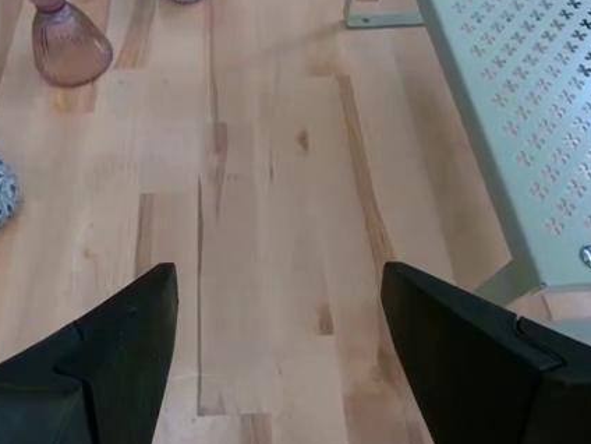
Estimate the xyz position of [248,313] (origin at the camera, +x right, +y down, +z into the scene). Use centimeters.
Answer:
(-3.1, 6.0, 29.7)

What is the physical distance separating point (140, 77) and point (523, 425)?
1.277 ft

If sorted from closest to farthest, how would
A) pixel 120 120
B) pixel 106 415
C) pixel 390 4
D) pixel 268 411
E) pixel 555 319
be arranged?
pixel 106 415, pixel 268 411, pixel 555 319, pixel 120 120, pixel 390 4

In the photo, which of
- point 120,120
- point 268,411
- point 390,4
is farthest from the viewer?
point 390,4

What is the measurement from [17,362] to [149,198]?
0.281 metres

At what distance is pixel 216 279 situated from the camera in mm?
305

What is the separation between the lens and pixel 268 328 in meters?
0.293

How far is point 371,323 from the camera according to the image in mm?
301

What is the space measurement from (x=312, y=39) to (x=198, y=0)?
0.401 ft

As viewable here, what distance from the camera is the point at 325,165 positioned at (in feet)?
1.164

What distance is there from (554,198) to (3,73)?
0.422 meters

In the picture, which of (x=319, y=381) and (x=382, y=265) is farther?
(x=382, y=265)

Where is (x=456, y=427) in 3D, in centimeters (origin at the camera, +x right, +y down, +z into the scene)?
(2.7, 3.5, 8.1)

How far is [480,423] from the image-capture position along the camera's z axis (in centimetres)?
7.5

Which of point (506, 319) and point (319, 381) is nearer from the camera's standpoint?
point (506, 319)

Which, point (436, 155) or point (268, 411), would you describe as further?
point (436, 155)

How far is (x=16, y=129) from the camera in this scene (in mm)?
346

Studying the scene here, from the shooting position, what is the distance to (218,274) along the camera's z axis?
1.007 ft

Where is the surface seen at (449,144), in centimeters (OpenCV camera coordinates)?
(12.1, -6.2, 37.3)

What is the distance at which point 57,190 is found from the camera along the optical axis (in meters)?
0.325

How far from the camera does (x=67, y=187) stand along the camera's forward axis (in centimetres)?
32.6

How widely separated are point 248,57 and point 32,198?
21.8 centimetres

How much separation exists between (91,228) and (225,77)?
0.174m
